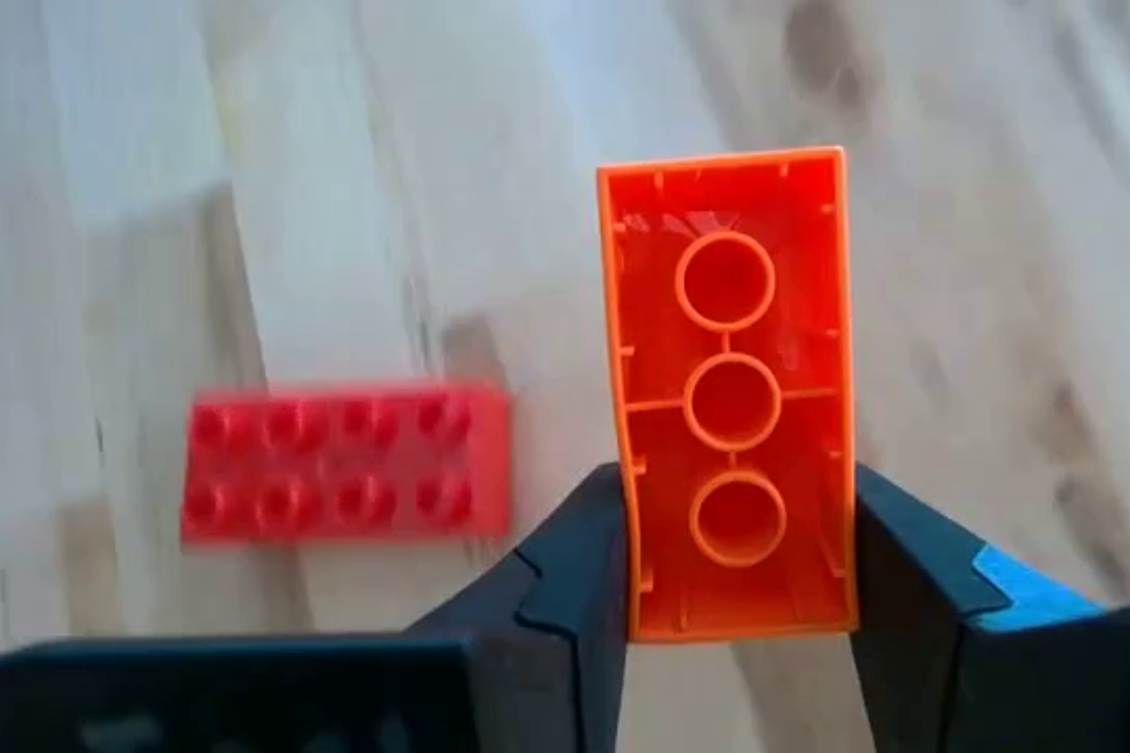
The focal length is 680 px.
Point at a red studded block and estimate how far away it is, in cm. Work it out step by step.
Location: (373, 463)
Opposite edges: (187, 469), (507, 459)
Span in pixels = √((507 - 187)² + (469 - 459)²) = 320 px
Physical span ≈ 6.5 cm
Depth = focal length · physical span / span in pixels = 680 · 6.5 / 320 = 13.8 cm
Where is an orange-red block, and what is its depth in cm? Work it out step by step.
Location: (727, 300)
Opposite edges: (720, 158), (748, 636)
Span in pixels = √((748 - 720)² + (636 - 158)²) = 479 px
Physical span ≈ 6.2 cm
Depth = focal length · physical span / span in pixels = 680 · 6.2 / 479 = 8.8 cm
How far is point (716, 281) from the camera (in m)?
0.090
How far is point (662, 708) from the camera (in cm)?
13.9
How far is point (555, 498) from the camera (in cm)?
15.0
